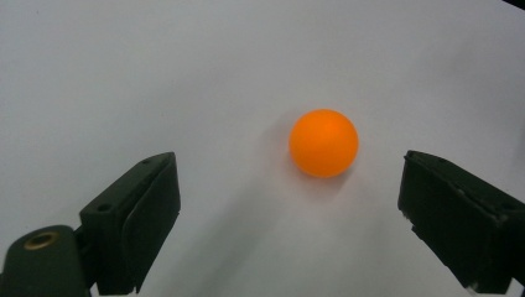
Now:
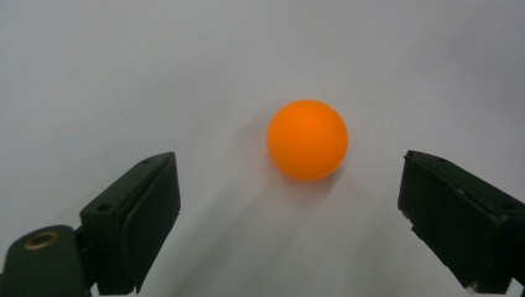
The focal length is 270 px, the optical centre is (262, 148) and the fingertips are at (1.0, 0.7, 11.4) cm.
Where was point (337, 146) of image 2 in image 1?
[348, 149]
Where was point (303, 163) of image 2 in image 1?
[320, 163]
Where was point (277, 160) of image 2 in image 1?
[298, 160]
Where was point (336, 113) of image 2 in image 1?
[348, 121]
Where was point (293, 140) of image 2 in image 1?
[312, 143]
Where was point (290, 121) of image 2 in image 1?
[309, 128]
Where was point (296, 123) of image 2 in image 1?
[315, 129]
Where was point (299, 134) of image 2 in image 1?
[317, 138]
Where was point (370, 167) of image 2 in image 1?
[377, 169]
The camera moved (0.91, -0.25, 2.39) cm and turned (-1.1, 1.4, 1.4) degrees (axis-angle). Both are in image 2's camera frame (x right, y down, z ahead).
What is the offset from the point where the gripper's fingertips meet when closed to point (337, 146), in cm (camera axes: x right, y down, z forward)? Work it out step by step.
In image 1: (348, 149)
Lens distortion: small
With the camera's turn undone = (348, 149) rotated by (1.1, -1.4, -1.4) degrees = (341, 142)
Disparity in x = 341 - 337 = 4 px, too small to triangulate
Estimated depth ≈ 12.1 cm
Right of the camera = (x - centre x) · depth / focal length = (337 - 262) · 12.1 / 270 = 3.4 cm
Down from the camera = (y - centre y) · depth / focal length = (146 - 148) · 12.1 / 270 = -0.1 cm
From the fingertips = (right, down, depth) - fingertips = (3.4, -0.1, 12.1) - (1.0, 0.7, 11.4) = (2.4, -0.8, 0.7) cm
Between the fingers? maybe
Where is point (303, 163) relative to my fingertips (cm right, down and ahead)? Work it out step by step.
In image 1: (320, 163)
Lens distortion: small
With the camera's turn undone = (320, 163) rotated by (1.1, -1.4, -1.4) degrees = (313, 156)
Disparity in x = 313 - 303 = 10 px
Pixels from centre = 313 - 262 = 51 px
Depth = (focal length · move right - pixels from centre · move ahead) / disparity = (270 · 0.91 - 51 · 2.39) / 10 = (245.7 - 121.89) / 10 = 123.81 / 10 = 12.4 cm
Right of the camera = (x - centre x) · depth / focal length = (303 - 262) · 12.4 / 270 = 1.9 cm
Down from the camera = (y - centre y) · depth / focal length = (163 - 148) · 12.4 / 270 = 0.7 cm
From the fingertips = (right, down, depth) - fingertips = (1.9, 0.7, 12.4) - (1.0, 0.7, 11.4) = (0.9, 0.0, 1.0) cm
Between the fingers? maybe
